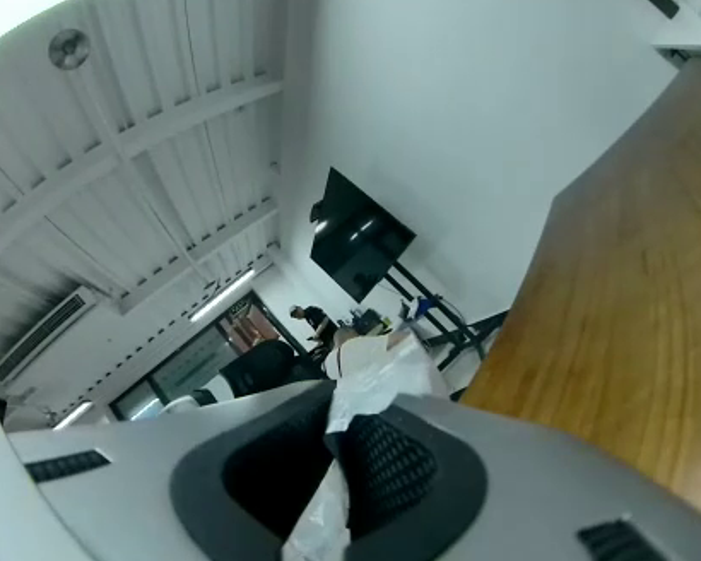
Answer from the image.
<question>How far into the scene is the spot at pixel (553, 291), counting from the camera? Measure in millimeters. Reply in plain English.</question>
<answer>The spot at pixel (553, 291) lies at roughly 376mm from the camera.</answer>
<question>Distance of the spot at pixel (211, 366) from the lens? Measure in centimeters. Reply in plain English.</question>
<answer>The spot at pixel (211, 366) sits 387cm from the camera.</answer>
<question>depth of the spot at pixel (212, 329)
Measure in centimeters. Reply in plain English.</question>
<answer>The spot at pixel (212, 329) lies at roughly 406cm from the camera.</answer>
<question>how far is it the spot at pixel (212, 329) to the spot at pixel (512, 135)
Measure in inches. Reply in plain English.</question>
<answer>The segment joining the spot at pixel (212, 329) and the spot at pixel (512, 135) has a length of 182in.</answer>
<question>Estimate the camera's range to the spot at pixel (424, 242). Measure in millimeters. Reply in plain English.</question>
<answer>From the viewpoint of this photo, the spot at pixel (424, 242) is 1877mm away.</answer>
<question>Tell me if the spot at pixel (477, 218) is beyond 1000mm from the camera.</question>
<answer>Yep.</answer>
